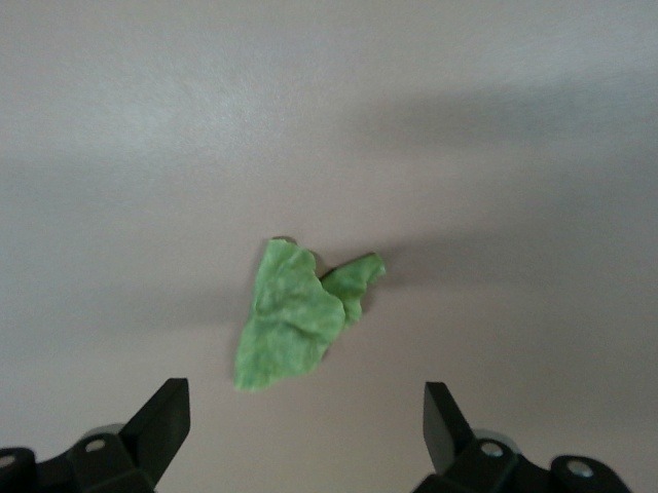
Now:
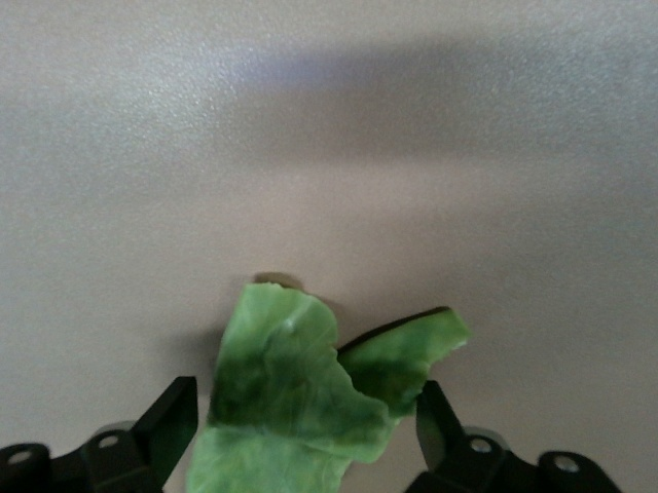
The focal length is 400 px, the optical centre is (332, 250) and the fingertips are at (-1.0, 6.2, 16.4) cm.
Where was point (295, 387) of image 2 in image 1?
[295, 297]
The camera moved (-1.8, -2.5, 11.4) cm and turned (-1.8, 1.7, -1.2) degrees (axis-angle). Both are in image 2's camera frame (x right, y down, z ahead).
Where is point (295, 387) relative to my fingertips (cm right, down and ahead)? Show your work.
Same point in image 1: (295, 297)
Lens distortion: small
Without the rotation = (295, 297) rotated by (1.8, -1.7, 1.2) degrees = (282, 284)
Shift in y = 284 - 387 = -103 px
Pixels from centre = 284 - 250 = 34 px
Depth = (focal length * move down - pixels from centre * move ahead) / shift = (400 * (-2.5) - 34 * 11.4) / (-103) = (-1000 - 387.6) / (-103) = -1387.6 / (-103) = 13.5 cm
Right of the camera = (x - centre x) * depth / focal length = (295 - 332) * 13.5 / 400 = -1.2 cm
Down from the camera = (y - centre y) * depth / focal length = (387 - 250) * 13.5 / 400 = 4.6 cm
From the fingertips = (right, down, depth) - fingertips = (-1.2, 4.6, 13.5) - (-1.0, 6.2, 16.4) = (-0.2, -1.6, -2.9) cm
Is that point where the fingertips would close? no
